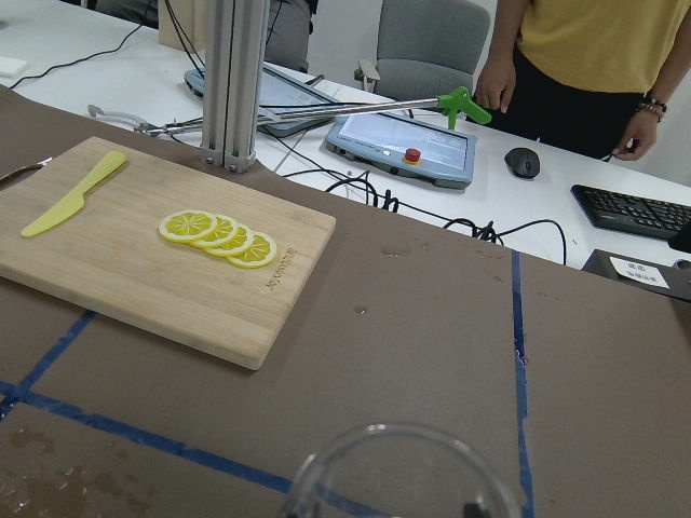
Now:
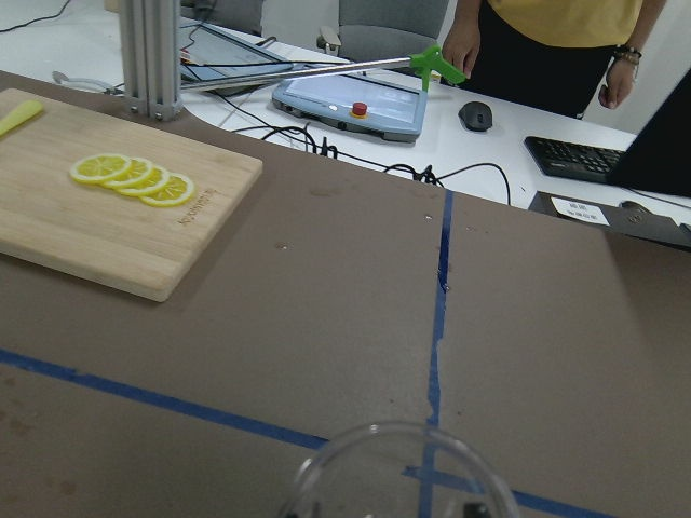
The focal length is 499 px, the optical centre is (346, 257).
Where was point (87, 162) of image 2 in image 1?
[175, 219]
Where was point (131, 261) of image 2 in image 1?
[226, 328]
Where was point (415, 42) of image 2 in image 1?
[450, 77]
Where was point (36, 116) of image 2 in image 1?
[120, 167]
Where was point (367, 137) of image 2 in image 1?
[418, 182]
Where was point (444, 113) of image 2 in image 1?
[490, 158]
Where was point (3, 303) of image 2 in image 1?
[107, 369]
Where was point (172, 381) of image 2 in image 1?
[274, 458]
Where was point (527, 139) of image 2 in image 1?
[574, 188]
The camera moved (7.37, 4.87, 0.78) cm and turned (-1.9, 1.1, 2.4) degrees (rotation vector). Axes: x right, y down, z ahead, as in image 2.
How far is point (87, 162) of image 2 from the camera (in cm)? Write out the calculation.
Match in image 1: (175, 219)
Lens distortion: small
Without the rotation = (175, 219) rotated by (1.9, -1.1, -2.4) degrees = (162, 209)
Parallax in x = 162 - 87 = 75 px
Pixels from centre = 162 - 346 = -184 px
Depth = (focal length * move right - pixels from centre * move ahead) / parallax = (499 * 7.37 - (-184) * 0.78) / 75 = (3677.63 - (-143.52)) / 75 = 3821.15 / 75 = 50.9 cm
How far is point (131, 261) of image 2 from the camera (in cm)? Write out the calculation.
Match in image 1: (226, 328)
Lens distortion: small
Without the rotation = (226, 328) rotated by (1.9, -1.1, -2.4) degrees = (219, 317)
Parallax in x = 219 - 131 = 88 px
Pixels from centre = 219 - 346 = -127 px
Depth = (focal length * move right - pixels from centre * move ahead) / parallax = (499 * 7.37 - (-127) * 0.78) / 88 = (3677.63 - (-99.06)) / 88 = 3776.69 / 88 = 42.9 cm
